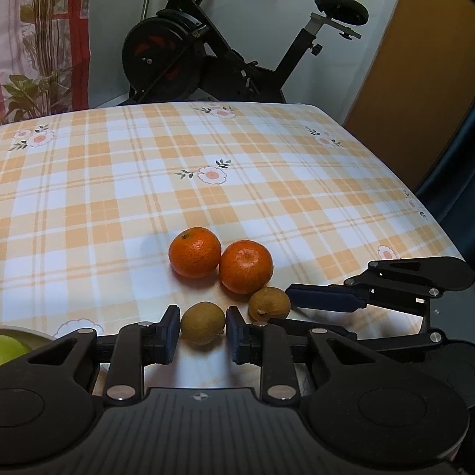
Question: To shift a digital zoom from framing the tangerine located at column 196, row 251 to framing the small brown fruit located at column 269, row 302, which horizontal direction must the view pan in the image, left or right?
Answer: right

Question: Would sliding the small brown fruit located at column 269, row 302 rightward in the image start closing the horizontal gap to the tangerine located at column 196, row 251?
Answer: no

